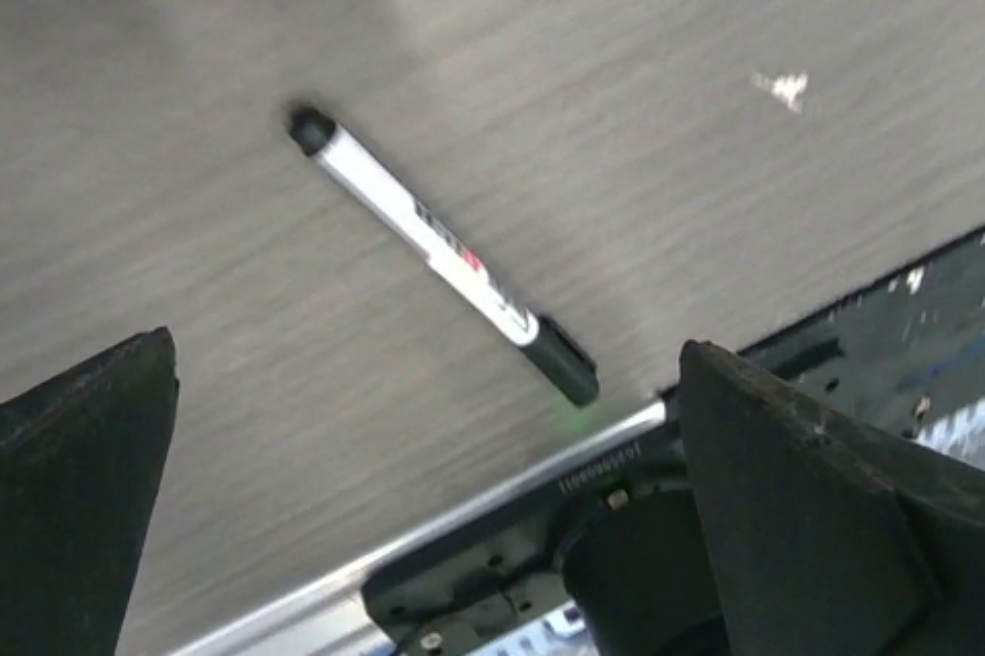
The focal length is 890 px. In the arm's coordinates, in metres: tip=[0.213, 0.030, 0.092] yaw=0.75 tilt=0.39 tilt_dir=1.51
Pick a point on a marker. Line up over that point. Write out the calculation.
Marker: at (321, 138)
Spot straight below the gripper: (337, 152)
Offset right in the picture ≈ -0.003 m
Offset up in the picture ≈ 0.003 m
Picture right, in the arm's axes = (cos(yaw), sin(yaw)) = (cos(0.75), sin(0.75)) = (0.732, 0.682)
Picture up, in the arm's axes = (-sin(yaw), cos(yaw)) = (-0.682, 0.732)
Move = offset right · picture right + offset up · picture up = -0.003 · (0.732, 0.682) + 0.003 · (-0.682, 0.732) = (-0.004, 0.000) m
Goal = tip + move = (0.213, 0.030) + (-0.004, 0.000) = (0.209, 0.030) m
Distance to move = √((-0.004)² + 0.000²) = 0.004 m
Lined up to begin with (within 0.02 m)? 0.004 < 0.02, so yes
